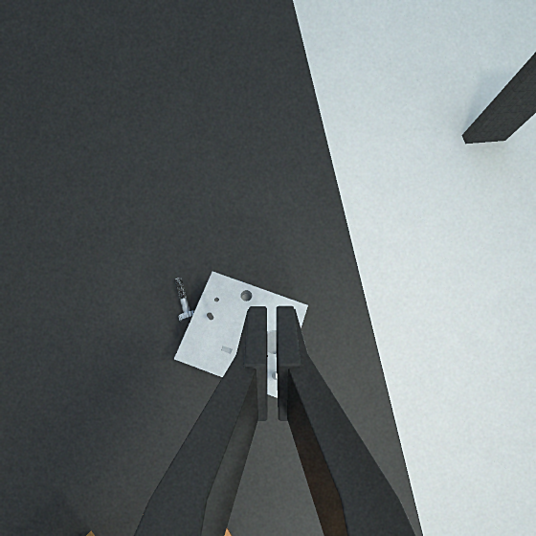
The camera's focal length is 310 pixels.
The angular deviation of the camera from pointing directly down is 19 degrees.
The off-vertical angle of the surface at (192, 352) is 90 degrees.
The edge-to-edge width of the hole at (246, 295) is 0.5 inches.
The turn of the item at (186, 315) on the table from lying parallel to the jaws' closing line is 71 degrees.
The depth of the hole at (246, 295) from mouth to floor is 0.7 inches.
